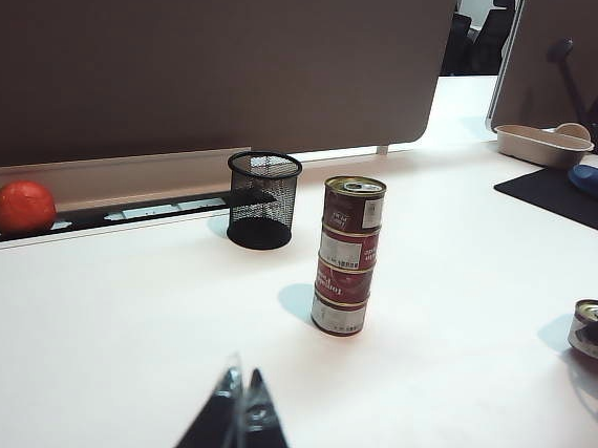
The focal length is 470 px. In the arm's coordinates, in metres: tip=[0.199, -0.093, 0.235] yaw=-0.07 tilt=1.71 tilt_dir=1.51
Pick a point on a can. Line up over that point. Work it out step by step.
Can: at (355, 198)
Going straight down, the gripper lands: below the image
Gap right in the image ≈ 0.065 m
Gap up in the image ≈ 0.294 m
Image right, in the arm's axes = (cos(yaw), sin(yaw)) = (cos(-0.07), sin(-0.07)) = (0.998, -0.070)
Image up, in the arm's axes = (-sin(yaw), cos(yaw)) = (0.070, 0.998)
Move = gap right * image right + gap up * image up = 0.065 * (0.998, -0.070) + 0.294 * (0.070, 0.998) = (0.085, 0.289) m
Goal = tip + move = (0.199, -0.093) + (0.085, 0.289) = (0.284, 0.196) m
Length of the move = sqrt(0.085^2 + 0.289^2) = 0.301 m
Lined up to begin with (within 0.02 m)? 0.301 >= 0.02, so no
